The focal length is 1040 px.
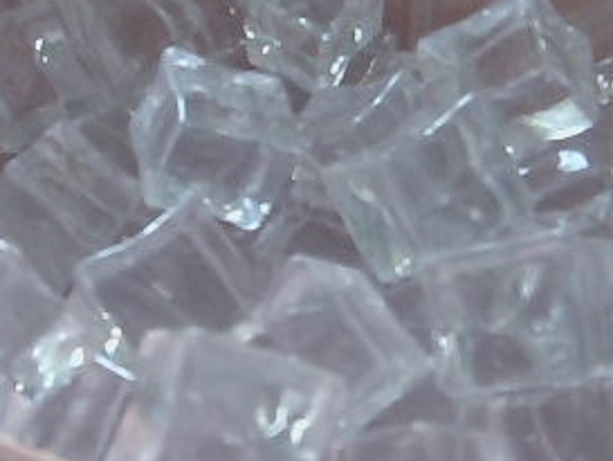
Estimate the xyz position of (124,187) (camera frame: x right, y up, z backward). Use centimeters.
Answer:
(-3.3, 0.8, -18.6)

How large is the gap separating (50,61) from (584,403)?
4.79 inches

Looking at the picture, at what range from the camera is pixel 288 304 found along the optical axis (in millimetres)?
152

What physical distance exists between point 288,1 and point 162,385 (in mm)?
113

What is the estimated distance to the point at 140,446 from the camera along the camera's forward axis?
131 mm

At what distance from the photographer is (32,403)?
0.136 meters

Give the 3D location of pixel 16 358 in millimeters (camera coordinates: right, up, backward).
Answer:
(-39, -17, -139)

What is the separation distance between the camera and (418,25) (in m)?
0.247

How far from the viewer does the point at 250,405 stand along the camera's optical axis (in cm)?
13.5

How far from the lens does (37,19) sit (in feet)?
0.690

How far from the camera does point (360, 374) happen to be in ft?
0.481

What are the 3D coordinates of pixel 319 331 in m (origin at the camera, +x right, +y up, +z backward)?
(0.002, -0.014, -0.150)

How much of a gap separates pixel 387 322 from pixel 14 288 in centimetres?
5.4

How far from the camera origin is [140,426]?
13.2 centimetres

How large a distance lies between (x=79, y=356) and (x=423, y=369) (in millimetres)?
49

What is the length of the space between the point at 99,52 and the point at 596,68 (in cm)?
9.9

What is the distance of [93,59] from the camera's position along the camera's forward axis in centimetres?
21.1
